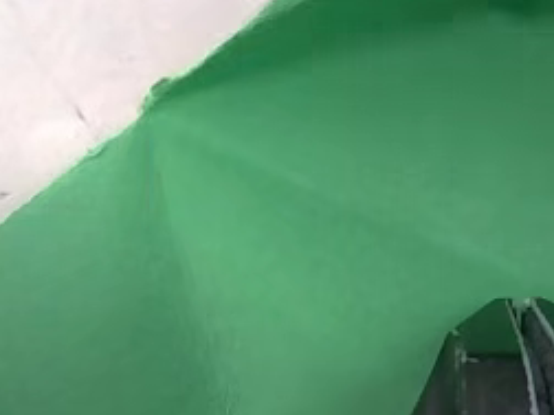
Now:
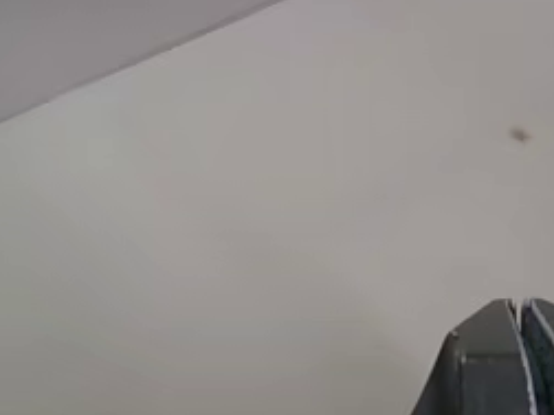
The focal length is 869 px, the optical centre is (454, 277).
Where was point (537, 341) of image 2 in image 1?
on the gripper
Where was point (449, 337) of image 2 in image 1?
on the gripper
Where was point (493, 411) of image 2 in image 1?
on the gripper
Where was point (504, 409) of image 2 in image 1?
on the gripper
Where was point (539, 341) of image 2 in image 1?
on the gripper
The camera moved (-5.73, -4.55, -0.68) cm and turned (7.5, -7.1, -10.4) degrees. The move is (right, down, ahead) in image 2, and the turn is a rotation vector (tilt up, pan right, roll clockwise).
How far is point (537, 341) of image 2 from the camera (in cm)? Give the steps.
In image 1: it moves with the camera, so can't triangulate
Estimated depth ≈ 7.9 cm
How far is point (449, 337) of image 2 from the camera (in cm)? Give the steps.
In image 1: it moves with the camera, so can't triangulate
Estimated depth ≈ 8.4 cm
